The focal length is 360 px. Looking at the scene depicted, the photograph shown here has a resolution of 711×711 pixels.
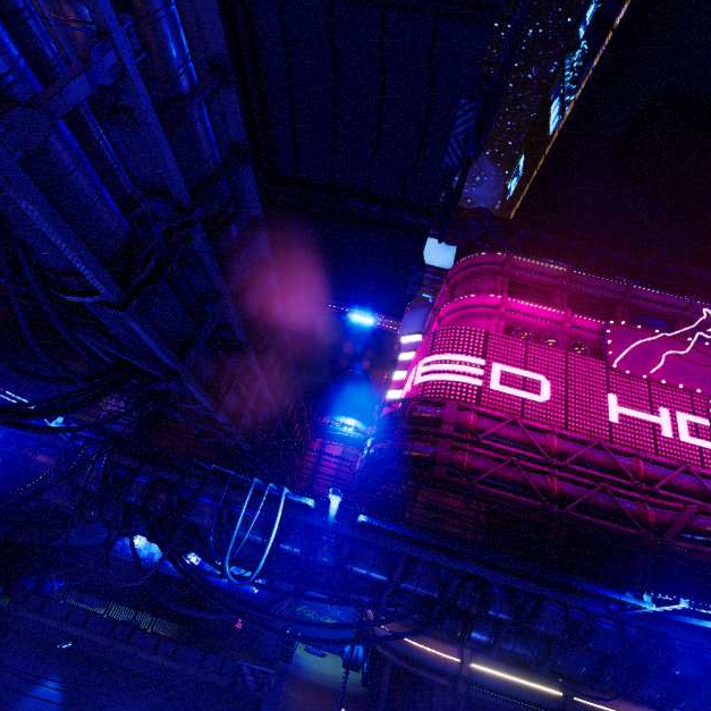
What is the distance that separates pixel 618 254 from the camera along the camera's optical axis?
38821 millimetres

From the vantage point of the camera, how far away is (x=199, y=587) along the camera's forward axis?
10.6 metres

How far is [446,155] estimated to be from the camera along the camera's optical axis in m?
7.31

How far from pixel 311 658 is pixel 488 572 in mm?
24592

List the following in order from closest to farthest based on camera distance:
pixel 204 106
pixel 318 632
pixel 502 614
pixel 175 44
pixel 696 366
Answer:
pixel 175 44, pixel 204 106, pixel 502 614, pixel 696 366, pixel 318 632

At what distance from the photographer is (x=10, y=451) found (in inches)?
421

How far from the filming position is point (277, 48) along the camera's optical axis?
6477 millimetres

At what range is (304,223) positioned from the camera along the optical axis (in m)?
9.96

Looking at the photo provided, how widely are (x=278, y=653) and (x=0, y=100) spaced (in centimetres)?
2940

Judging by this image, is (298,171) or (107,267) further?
(298,171)

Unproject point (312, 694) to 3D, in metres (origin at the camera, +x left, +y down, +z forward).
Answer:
(2.41, 19.07, 20.33)

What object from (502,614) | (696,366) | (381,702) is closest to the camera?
(502,614)

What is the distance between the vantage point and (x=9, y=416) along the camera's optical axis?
5.47 meters

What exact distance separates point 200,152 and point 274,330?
847cm

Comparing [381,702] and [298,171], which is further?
[381,702]

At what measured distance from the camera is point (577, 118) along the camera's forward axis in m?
52.7

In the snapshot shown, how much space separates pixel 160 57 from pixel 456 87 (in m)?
4.72

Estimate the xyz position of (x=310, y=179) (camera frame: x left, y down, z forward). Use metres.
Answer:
(1.08, -4.20, 8.70)

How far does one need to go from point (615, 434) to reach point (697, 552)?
7.75 metres

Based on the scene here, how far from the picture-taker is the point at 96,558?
2635cm

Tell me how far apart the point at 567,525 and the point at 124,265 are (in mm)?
12277

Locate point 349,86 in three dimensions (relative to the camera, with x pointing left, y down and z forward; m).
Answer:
(0.10, -4.99, 6.76)

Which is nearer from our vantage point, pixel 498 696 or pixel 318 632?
pixel 498 696
